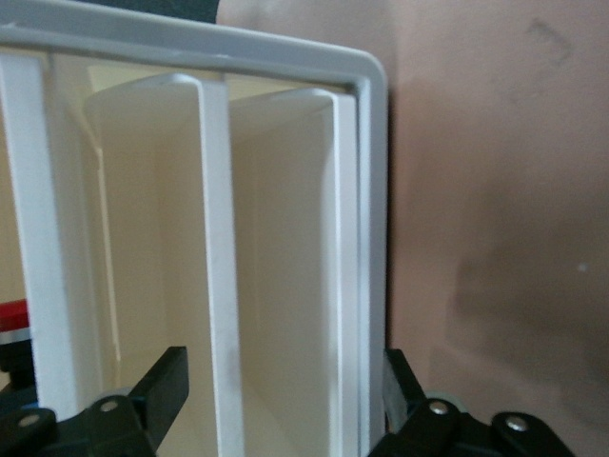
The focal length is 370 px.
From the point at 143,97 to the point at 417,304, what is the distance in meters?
0.169

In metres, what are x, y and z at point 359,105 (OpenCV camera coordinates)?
(0.026, -0.065, 0.187)

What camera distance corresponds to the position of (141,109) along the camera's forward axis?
208mm

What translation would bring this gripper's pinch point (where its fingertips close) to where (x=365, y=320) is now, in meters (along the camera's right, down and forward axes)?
(0.042, -0.015, 0.034)

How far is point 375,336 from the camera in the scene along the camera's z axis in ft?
0.657

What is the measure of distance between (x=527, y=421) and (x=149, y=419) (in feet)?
0.369

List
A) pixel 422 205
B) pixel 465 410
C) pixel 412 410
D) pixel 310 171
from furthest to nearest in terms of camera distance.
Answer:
pixel 310 171, pixel 422 205, pixel 465 410, pixel 412 410

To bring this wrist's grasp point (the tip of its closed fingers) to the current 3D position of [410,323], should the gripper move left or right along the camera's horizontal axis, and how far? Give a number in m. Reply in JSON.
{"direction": "right", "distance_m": 0.063}

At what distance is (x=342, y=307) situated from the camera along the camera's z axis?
19.8 cm

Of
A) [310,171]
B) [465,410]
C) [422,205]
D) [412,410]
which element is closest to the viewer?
[412,410]

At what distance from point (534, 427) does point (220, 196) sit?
0.136 metres

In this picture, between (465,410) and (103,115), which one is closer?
(465,410)

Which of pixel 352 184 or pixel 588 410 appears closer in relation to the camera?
pixel 588 410

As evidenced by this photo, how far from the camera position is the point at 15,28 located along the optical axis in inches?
4.68

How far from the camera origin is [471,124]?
150 mm

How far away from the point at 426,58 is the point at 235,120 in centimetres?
12.6

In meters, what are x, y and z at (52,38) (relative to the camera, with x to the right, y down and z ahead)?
(-0.087, -0.066, 0.125)

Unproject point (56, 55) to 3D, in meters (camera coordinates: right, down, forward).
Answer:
(-0.090, -0.064, 0.132)

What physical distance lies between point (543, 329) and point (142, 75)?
189mm

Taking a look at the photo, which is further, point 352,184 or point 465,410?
point 352,184

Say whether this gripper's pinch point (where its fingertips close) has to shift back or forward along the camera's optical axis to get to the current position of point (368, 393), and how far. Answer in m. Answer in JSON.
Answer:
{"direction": "forward", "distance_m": 0.039}

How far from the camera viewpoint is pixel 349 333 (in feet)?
0.660

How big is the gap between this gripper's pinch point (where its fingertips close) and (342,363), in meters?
0.049

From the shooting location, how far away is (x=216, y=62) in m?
0.151

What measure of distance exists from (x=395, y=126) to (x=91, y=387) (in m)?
0.195

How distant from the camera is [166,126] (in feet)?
0.861

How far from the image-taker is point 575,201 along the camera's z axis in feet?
0.382
